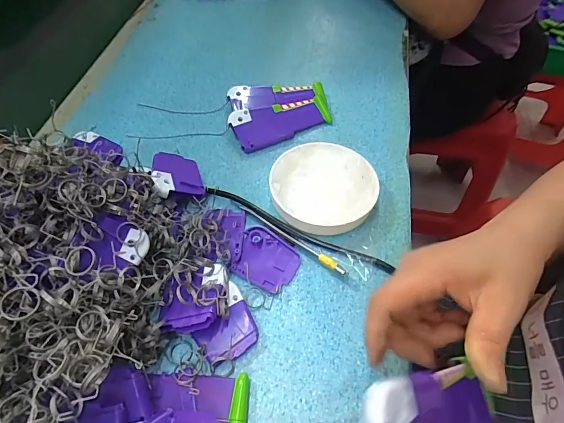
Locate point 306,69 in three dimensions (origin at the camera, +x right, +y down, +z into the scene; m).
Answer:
(0.033, -0.197, 0.523)

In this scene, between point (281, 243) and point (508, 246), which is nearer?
point (508, 246)

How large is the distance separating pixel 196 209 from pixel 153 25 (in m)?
0.375

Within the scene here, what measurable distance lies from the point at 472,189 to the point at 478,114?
0.242 m

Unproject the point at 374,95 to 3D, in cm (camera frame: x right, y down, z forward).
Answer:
(12.1, -15.1, 49.4)

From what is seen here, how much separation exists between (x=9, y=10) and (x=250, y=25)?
2.972ft

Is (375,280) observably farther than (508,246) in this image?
Yes

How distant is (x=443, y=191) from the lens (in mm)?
1246

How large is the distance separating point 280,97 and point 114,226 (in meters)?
0.267

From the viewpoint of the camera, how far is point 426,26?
59.3 cm

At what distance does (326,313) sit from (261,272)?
0.225 feet

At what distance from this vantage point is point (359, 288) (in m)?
0.339

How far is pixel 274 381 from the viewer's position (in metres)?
0.296

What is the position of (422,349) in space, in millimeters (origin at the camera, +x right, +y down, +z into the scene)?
(94, 92, 254)

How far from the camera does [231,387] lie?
11.42 inches

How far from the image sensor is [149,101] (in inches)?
19.17

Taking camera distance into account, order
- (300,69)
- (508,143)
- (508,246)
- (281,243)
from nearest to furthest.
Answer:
1. (508,246)
2. (281,243)
3. (300,69)
4. (508,143)

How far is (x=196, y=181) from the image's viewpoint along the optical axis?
1.265 ft

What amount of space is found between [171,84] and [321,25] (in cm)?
25.1

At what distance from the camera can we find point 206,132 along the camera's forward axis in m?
0.455

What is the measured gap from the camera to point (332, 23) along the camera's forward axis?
0.589 meters

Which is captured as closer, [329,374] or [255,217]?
[329,374]

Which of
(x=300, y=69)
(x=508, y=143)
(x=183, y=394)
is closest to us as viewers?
(x=183, y=394)
